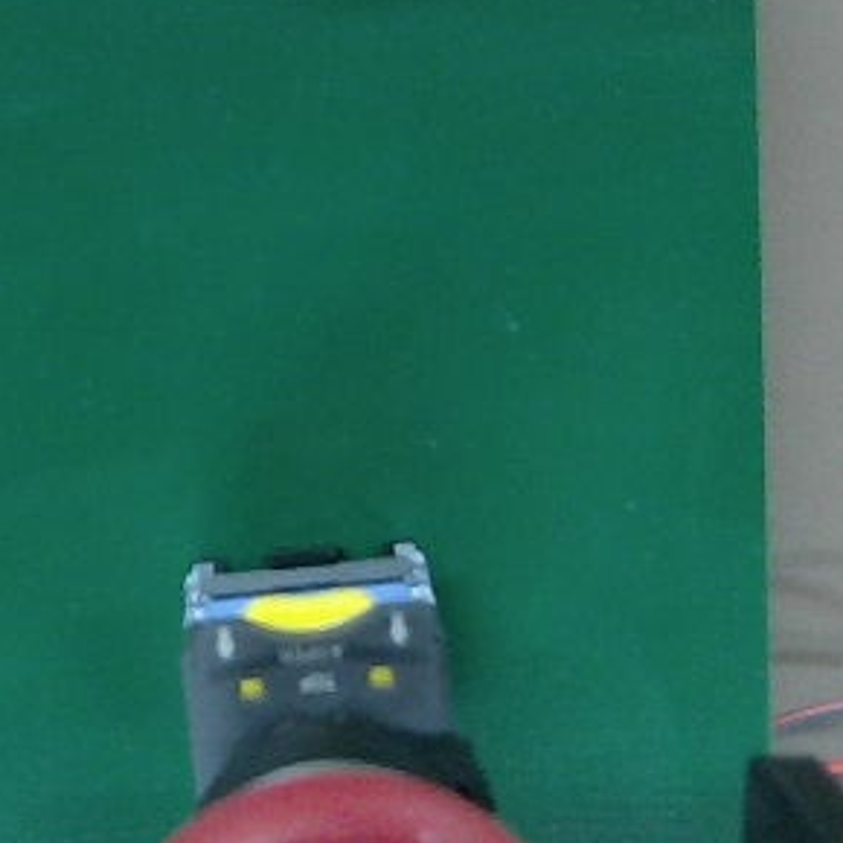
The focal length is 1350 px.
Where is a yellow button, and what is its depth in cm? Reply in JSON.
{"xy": [321, 611], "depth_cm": 16.4}
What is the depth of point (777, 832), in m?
0.136
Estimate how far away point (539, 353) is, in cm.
16.9
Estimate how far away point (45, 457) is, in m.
0.172
